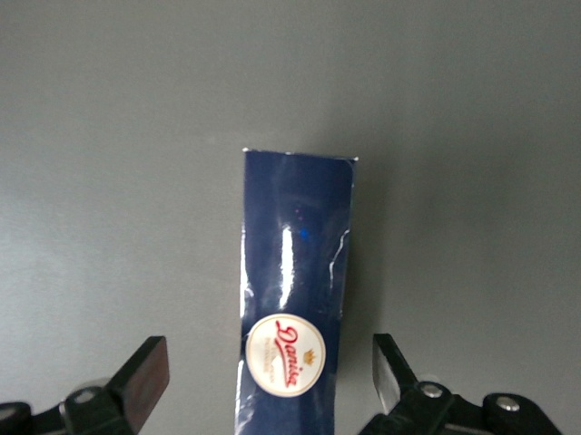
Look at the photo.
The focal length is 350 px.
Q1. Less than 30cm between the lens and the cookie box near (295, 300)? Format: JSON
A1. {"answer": true}

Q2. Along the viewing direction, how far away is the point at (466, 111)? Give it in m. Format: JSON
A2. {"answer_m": 0.237}

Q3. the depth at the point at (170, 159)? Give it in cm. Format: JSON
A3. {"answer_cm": 24.9}

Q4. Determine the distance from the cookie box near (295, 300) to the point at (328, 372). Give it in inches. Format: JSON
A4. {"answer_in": 1.5}

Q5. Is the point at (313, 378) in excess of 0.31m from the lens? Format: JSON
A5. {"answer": false}

